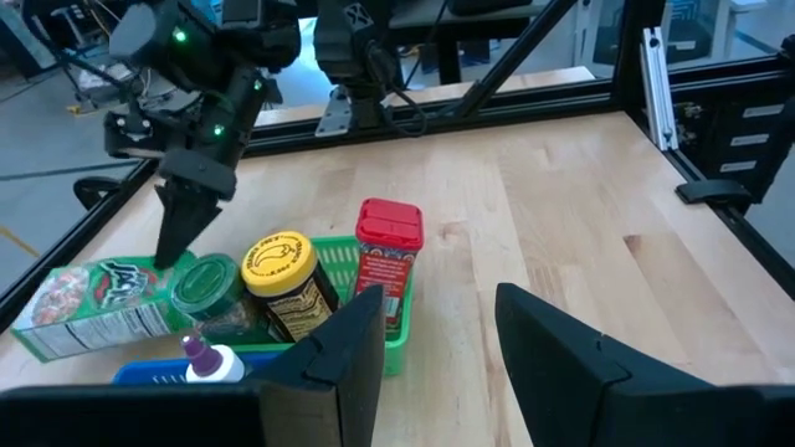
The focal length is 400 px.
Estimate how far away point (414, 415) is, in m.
0.28
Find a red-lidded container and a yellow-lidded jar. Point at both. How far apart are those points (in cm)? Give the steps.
Red-lidded container: pixel (390, 236), depth: about 26.8 cm
Yellow-lidded jar: pixel (286, 278), depth: about 24.7 cm
Gap in the image plane: about 6.9 cm
Depth gap = 26.8 - 24.7 = 2.1 cm
Distance = sqrt(gap in the image plane^2 + depth gap^2) = sqrt(6.9^2 + 2.1^2) = 7.2 cm
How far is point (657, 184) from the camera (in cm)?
41.8
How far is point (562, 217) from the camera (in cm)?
40.4
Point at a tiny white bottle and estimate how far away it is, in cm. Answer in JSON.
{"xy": [216, 365], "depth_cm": 21.6}
